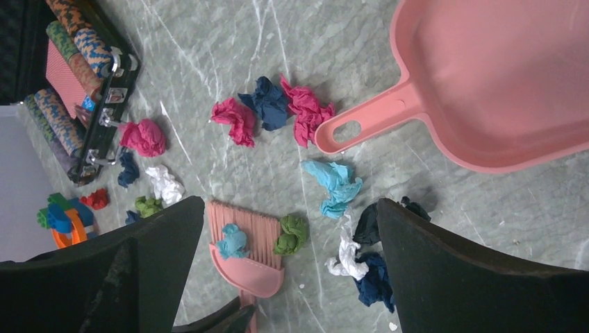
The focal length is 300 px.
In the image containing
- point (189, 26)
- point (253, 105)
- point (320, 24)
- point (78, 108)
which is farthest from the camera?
point (78, 108)

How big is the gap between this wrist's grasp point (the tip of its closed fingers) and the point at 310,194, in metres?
0.169

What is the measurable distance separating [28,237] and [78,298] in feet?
2.720

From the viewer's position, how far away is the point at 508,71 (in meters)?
0.204

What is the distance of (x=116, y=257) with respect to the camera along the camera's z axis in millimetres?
80

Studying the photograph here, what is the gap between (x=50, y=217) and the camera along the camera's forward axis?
0.588 m

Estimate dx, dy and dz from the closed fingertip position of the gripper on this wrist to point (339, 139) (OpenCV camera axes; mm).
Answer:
(38, -40, 95)

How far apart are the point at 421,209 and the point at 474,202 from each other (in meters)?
0.042

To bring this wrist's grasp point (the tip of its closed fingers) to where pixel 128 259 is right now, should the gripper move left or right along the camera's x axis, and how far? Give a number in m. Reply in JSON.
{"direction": "left", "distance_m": 0.044}

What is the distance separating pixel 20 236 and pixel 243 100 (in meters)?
0.697

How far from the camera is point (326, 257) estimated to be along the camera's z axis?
0.324m

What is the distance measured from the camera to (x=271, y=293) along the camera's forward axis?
0.377m

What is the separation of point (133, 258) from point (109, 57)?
0.407m

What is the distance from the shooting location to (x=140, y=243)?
9.2 centimetres

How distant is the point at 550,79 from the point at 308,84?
183 millimetres

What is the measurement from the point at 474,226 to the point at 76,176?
603 millimetres

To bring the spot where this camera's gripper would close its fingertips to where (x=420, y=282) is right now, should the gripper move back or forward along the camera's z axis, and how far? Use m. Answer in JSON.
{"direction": "back", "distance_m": 0.055}

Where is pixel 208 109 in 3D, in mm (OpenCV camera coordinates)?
(-112, -67, 368)

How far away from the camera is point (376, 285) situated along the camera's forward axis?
0.279m

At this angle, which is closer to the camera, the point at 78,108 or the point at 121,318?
the point at 121,318

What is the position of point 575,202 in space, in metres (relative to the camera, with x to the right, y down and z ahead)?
(0.187, 0.026, 0.202)

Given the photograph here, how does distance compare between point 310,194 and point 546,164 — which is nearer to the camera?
point 546,164

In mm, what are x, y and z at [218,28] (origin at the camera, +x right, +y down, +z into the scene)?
(-90, -151, 332)

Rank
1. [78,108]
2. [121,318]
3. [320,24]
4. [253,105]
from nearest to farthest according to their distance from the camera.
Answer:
[121,318], [320,24], [253,105], [78,108]

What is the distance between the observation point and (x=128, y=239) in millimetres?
88

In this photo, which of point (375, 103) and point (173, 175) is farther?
point (173, 175)

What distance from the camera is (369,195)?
28.1 cm
